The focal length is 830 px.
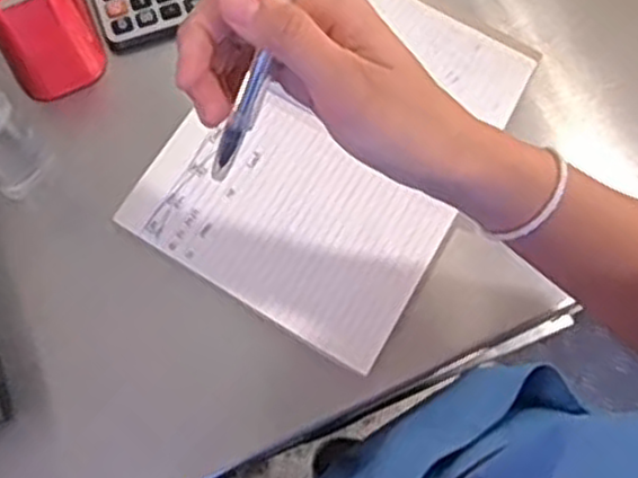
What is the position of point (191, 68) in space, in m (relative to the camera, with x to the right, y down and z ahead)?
(-0.050, -0.068, 0.320)

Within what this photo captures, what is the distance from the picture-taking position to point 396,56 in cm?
32.2

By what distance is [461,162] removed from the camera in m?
0.33

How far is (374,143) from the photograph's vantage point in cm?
32.1

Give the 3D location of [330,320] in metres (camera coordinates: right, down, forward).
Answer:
(0.008, 0.051, 0.554)

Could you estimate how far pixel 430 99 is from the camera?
32.9cm

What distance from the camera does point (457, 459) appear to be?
0.49m

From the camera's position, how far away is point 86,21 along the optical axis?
0.58 metres

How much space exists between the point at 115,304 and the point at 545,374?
1.410 ft

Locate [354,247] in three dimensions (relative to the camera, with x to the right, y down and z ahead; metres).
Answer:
(0.024, 0.004, 0.569)

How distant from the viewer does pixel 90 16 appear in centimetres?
59.2

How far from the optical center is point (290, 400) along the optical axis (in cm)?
91.1

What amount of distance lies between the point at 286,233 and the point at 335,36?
0.890 feet

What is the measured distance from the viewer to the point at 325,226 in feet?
1.88
